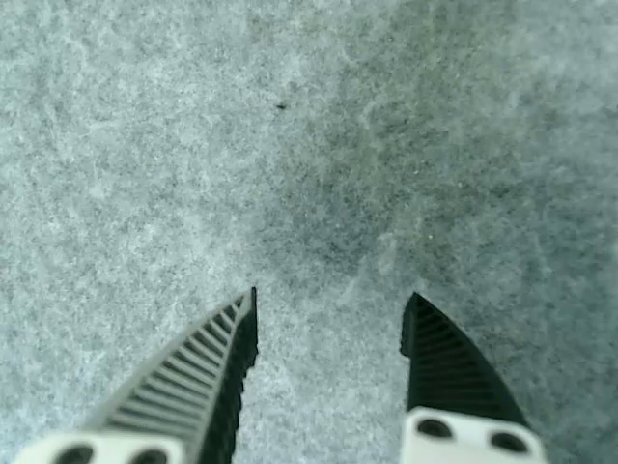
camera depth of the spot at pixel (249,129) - 147mm
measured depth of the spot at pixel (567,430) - 134mm
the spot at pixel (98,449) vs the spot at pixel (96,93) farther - the spot at pixel (96,93)
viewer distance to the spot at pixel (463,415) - 81mm
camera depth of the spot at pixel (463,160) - 134mm
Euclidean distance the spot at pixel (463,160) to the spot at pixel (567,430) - 88mm
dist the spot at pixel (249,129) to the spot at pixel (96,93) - 60mm
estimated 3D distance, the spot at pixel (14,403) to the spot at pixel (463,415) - 180mm
